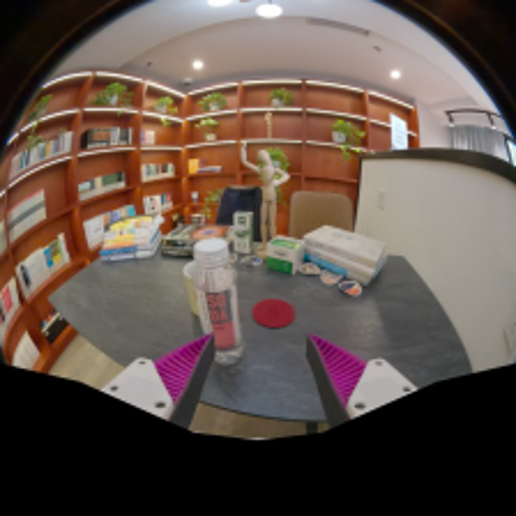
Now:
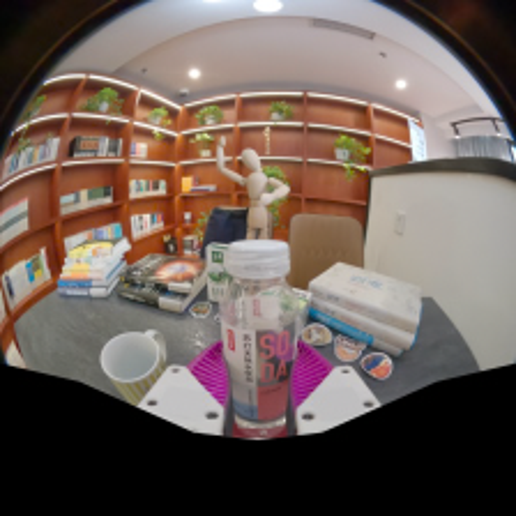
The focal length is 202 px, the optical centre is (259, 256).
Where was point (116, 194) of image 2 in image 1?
[129, 179]
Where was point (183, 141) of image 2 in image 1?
[188, 126]
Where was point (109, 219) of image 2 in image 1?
[123, 202]
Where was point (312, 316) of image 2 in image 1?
[306, 258]
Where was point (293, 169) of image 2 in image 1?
[293, 150]
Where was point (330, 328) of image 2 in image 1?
[318, 265]
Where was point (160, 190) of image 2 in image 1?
[168, 172]
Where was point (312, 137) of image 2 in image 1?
[310, 121]
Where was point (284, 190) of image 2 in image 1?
[288, 177]
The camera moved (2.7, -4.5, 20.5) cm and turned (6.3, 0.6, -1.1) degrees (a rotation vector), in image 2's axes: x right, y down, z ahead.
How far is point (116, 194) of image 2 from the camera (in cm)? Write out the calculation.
Same point in image 1: (129, 179)
Lens distortion: too large to triangulate
Depth by eye ≈ 156.0 cm
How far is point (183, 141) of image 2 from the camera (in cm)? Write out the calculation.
Same point in image 1: (188, 126)
Lens distortion: too large to triangulate
Depth by eye ≈ 216.8 cm
